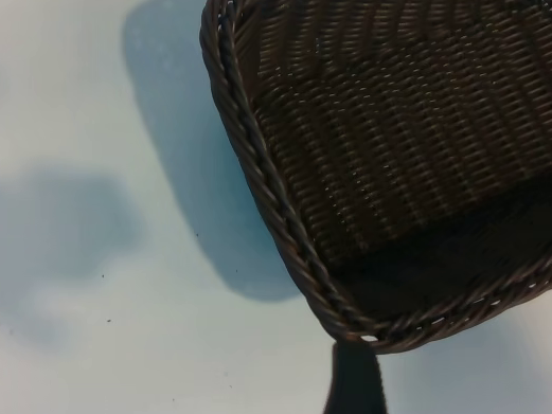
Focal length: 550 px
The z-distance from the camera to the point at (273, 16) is 32 centimetres.
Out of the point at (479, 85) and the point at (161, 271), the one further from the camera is the point at (479, 85).
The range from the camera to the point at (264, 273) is 36 centimetres.
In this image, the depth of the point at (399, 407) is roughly 36 centimetres.
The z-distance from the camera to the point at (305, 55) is 37 centimetres.
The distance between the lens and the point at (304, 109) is 38 centimetres.
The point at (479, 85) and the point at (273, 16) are 18 centimetres apart.
